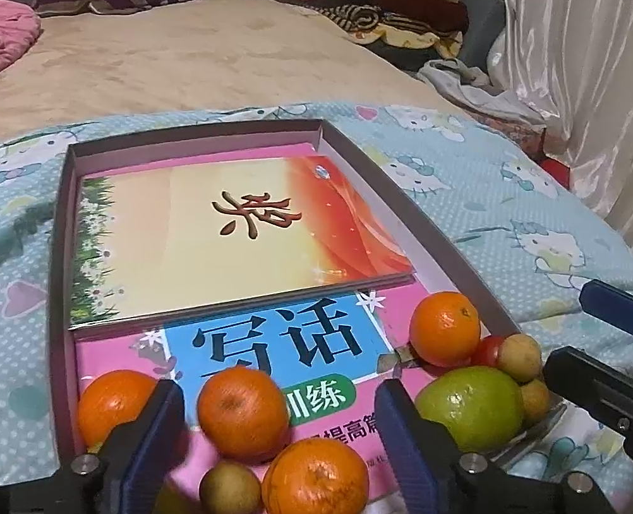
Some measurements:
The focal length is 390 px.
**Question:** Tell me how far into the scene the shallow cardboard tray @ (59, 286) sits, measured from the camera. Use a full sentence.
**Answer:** Along the camera's viewing axis, the shallow cardboard tray @ (59, 286) is 6.6 inches out.

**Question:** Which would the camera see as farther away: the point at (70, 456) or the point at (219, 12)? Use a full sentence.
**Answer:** Of the point at (70, 456) and the point at (219, 12), the one with the larger depth is the point at (219, 12).

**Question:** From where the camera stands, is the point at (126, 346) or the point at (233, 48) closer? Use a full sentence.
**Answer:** Between the point at (126, 346) and the point at (233, 48), the one more in the foreground is the point at (126, 346).

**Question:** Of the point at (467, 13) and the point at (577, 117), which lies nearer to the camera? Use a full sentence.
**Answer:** Of the two, the point at (467, 13) and the point at (577, 117), the one nearest the camera is the point at (577, 117).

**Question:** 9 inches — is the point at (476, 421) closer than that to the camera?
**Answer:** yes

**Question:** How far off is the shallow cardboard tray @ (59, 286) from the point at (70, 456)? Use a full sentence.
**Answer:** distance from the point at (70, 456) to the shallow cardboard tray @ (59, 286) is roughly 3.7 inches

